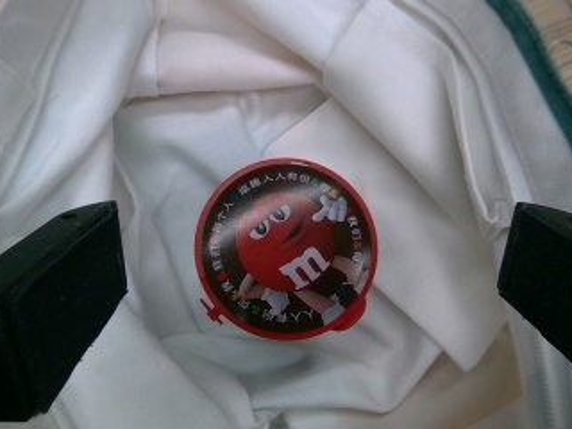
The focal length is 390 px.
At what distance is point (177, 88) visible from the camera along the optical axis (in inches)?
8.24

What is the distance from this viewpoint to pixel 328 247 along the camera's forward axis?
0.134 metres

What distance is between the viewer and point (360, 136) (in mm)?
220

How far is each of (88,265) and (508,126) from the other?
6.57 inches

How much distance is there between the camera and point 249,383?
0.526 ft

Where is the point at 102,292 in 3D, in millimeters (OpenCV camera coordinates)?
(-39, 17, 82)

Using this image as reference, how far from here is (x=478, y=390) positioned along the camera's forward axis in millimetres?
194

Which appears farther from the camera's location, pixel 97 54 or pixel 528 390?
pixel 97 54

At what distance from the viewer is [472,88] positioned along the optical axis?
0.602ft

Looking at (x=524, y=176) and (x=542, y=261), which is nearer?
(x=542, y=261)

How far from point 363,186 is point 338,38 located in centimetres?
7.8

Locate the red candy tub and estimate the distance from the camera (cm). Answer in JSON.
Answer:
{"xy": [285, 249], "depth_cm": 13.3}

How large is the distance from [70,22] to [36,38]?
0.071 feet

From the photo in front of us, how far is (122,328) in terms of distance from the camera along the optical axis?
0.473ft

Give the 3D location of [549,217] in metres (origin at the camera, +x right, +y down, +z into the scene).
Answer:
(0.055, 0.001, 0.081)

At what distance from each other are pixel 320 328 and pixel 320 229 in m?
0.033

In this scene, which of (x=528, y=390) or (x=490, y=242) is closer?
(x=528, y=390)

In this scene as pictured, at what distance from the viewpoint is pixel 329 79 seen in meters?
0.201
